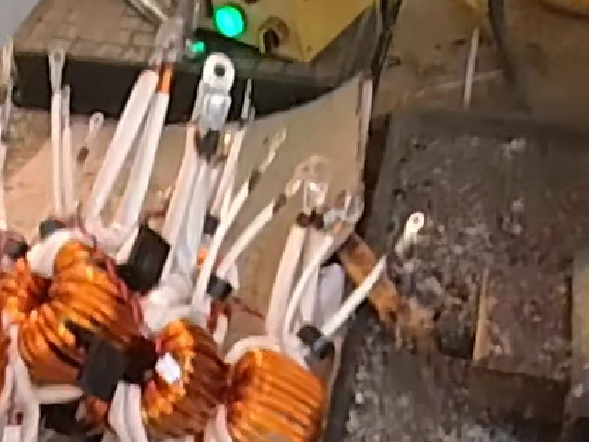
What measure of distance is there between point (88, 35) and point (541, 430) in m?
0.58

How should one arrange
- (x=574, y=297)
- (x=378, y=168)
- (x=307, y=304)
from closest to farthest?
(x=574, y=297), (x=307, y=304), (x=378, y=168)

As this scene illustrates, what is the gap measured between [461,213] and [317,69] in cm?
20.0

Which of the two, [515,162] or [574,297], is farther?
[515,162]

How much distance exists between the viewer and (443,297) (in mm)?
701

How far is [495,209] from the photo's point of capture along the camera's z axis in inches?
30.20

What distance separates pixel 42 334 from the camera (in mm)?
499

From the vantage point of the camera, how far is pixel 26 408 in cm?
50.7

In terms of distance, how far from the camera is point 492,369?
0.57 m

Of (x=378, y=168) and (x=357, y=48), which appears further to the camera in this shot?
(x=357, y=48)

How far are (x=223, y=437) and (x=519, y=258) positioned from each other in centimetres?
29.6

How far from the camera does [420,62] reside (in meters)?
0.92

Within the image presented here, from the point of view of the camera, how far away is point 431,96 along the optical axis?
0.89m

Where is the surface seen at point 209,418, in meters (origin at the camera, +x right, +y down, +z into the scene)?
(-0.054, 0.124, 0.570)

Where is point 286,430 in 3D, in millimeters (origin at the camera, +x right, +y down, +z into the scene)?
(-5, 132, 575)

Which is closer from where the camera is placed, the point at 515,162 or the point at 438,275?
the point at 438,275

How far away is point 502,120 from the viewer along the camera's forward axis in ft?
2.73

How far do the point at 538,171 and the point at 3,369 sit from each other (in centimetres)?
50.0

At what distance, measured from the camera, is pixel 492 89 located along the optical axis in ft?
2.94

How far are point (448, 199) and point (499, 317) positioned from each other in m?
0.20

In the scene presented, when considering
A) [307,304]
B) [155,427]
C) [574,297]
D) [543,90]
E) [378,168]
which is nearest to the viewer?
[155,427]

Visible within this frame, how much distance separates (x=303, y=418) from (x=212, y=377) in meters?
0.07

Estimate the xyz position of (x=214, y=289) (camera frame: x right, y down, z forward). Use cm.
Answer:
(-5.2, 4.5, 58.7)
